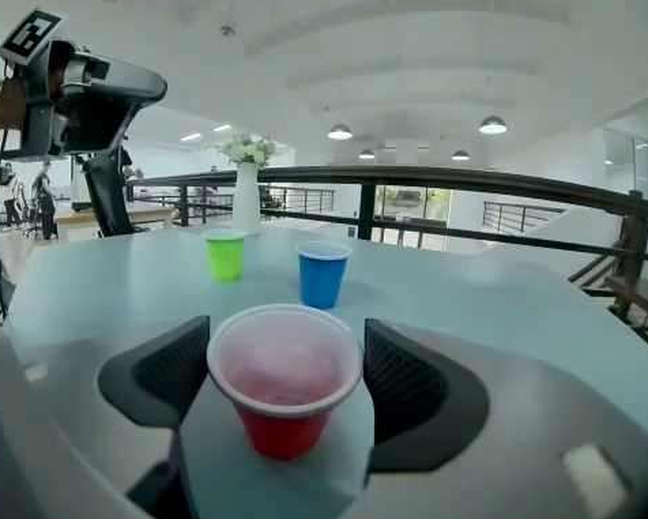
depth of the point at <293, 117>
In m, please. Roughly 4.652 m from the viewpoint.
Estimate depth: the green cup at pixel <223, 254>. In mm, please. Approximately 298 mm.
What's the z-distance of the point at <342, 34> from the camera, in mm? Looks like 2153 mm.
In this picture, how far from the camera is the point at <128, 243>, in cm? 43.3 cm from the camera.
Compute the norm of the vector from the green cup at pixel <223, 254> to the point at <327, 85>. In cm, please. Somewhere around 511.6 cm.
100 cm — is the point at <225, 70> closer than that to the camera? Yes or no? no
